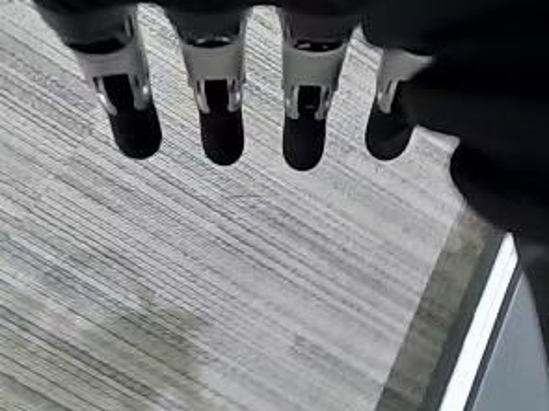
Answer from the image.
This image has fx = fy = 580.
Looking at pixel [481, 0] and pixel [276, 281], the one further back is pixel [276, 281].
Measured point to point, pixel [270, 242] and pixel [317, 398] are 18.4 centimeters apart.
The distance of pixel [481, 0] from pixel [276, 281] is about 59.2 centimeters.
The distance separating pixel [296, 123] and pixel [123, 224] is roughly 48.8 centimeters.
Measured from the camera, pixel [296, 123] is 19.3 centimeters away.
